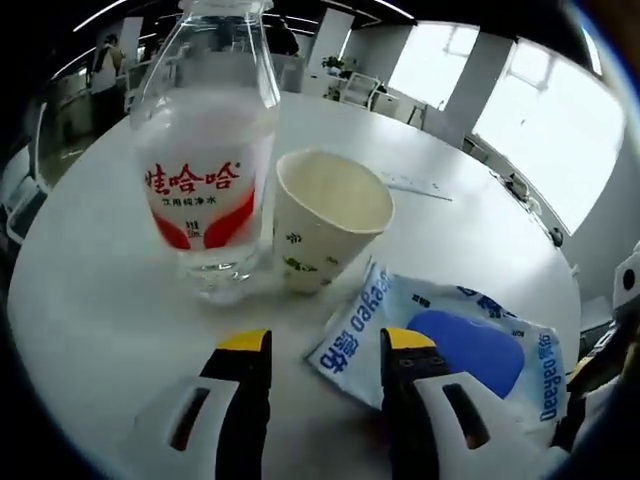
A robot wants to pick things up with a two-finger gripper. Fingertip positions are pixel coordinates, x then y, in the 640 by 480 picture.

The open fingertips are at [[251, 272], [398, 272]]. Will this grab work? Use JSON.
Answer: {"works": false, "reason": "slips"}

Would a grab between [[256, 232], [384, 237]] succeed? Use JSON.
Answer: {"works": true}

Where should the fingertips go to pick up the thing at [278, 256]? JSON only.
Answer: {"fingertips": [[256, 195], [387, 245]]}

